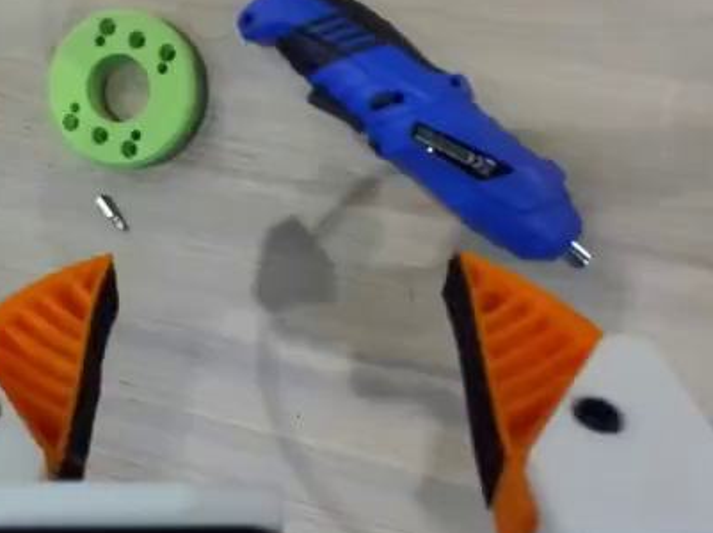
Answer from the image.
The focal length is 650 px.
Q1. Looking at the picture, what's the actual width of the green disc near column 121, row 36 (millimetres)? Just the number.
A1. 90

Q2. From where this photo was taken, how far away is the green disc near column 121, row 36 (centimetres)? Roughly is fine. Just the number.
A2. 36

